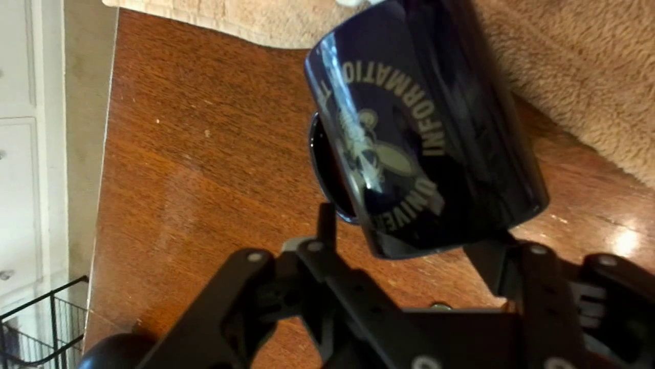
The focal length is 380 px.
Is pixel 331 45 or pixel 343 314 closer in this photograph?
pixel 343 314

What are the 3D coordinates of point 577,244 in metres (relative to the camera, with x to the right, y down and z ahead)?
(0.136, 0.032, 0.206)

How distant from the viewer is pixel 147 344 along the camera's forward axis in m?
0.327

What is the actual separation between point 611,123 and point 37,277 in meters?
1.805

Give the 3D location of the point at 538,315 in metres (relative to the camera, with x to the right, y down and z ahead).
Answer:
(0.047, 0.029, 0.085)

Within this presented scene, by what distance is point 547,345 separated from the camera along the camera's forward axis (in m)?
0.074

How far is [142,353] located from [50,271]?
58.89 inches

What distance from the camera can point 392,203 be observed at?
5.25 inches

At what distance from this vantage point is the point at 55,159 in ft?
4.474

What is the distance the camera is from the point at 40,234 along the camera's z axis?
1.391 m

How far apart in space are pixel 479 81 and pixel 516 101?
9.0 cm

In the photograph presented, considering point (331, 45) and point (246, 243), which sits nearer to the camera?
point (331, 45)

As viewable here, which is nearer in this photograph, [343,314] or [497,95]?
[343,314]

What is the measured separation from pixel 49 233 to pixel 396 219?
5.538 ft

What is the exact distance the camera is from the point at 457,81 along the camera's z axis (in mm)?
120

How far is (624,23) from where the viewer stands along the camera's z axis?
0.171 metres

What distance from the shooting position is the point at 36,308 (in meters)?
1.409

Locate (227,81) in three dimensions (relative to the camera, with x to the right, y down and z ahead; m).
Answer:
(-0.069, -0.070, 0.254)

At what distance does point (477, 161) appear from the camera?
0.123 metres

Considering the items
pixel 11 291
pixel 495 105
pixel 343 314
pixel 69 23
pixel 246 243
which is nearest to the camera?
pixel 343 314

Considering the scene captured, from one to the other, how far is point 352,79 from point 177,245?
0.232 meters

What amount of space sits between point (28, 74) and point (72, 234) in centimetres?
61.8

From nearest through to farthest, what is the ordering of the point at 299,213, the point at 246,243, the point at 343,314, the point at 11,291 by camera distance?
the point at 343,314 < the point at 299,213 < the point at 246,243 < the point at 11,291
